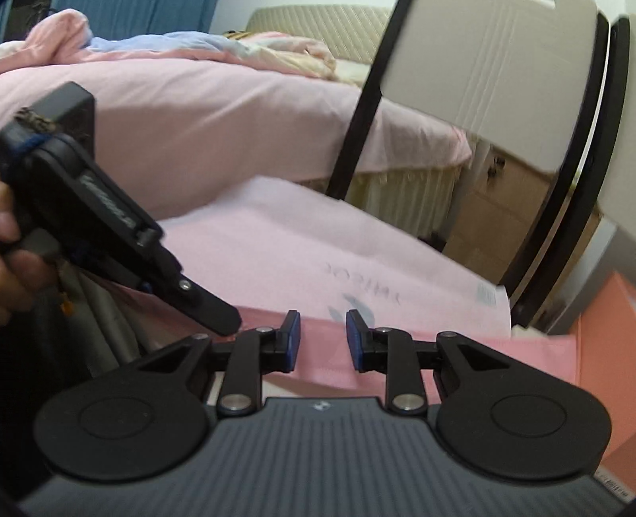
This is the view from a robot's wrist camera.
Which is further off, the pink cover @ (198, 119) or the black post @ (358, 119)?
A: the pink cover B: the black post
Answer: B
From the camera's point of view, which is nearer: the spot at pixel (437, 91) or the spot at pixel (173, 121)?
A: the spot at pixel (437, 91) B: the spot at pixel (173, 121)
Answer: B
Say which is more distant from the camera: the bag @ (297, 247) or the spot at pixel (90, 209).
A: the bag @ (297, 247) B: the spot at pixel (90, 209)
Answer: A
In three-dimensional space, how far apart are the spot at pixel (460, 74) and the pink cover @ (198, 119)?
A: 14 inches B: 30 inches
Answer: A
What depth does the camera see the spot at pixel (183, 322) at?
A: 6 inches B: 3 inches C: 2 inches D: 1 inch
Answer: A
